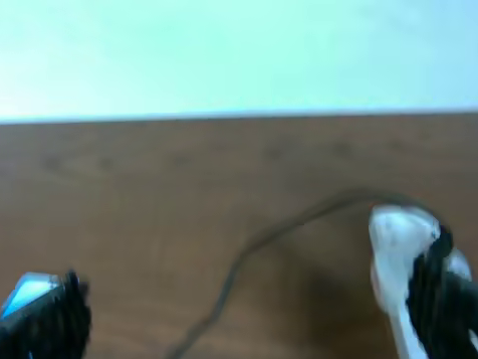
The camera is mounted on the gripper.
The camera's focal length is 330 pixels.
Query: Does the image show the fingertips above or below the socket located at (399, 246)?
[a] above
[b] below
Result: [b] below
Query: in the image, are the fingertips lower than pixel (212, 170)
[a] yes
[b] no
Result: [a] yes
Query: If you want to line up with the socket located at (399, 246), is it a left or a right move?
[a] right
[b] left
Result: [a] right
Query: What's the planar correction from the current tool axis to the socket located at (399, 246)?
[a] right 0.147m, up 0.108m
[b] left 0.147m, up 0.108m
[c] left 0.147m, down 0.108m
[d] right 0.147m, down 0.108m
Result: [d] right 0.147m, down 0.108m
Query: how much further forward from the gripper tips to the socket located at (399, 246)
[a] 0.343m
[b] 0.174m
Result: [b] 0.174m
